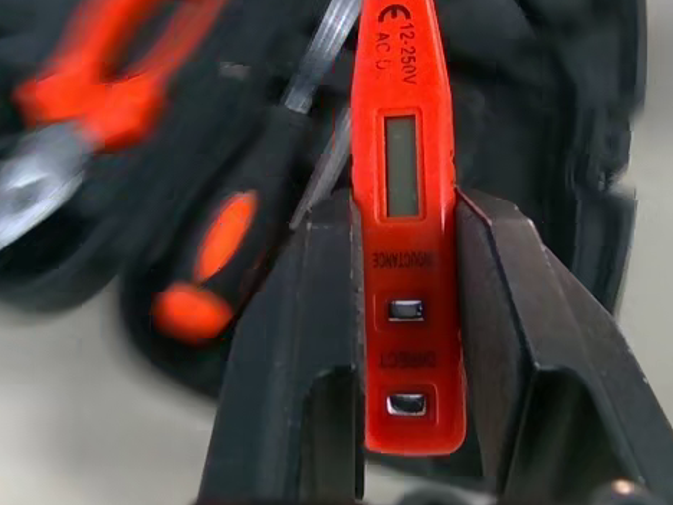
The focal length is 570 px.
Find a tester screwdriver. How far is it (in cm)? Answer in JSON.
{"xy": [401, 147], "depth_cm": 9.5}
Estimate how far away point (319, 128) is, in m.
0.195
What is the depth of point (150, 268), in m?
0.160
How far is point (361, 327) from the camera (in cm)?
6.6
